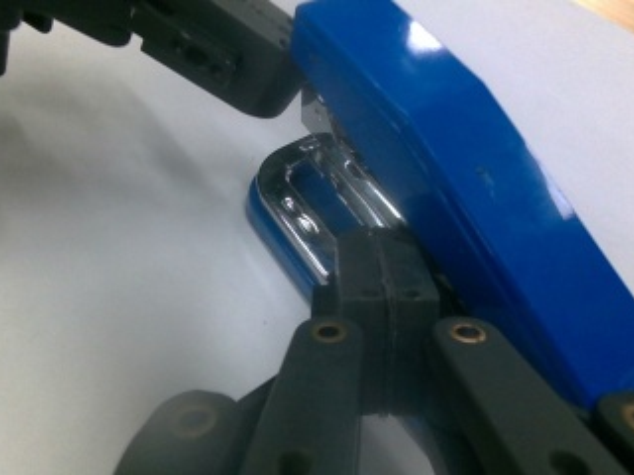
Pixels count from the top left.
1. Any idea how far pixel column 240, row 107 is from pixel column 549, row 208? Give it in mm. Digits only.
79
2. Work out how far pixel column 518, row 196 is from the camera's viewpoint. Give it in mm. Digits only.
81
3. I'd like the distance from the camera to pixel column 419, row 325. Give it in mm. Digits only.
70
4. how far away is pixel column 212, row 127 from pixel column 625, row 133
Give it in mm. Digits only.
161
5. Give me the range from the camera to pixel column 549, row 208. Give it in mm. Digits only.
80
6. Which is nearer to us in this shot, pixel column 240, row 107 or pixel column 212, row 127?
pixel column 240, row 107
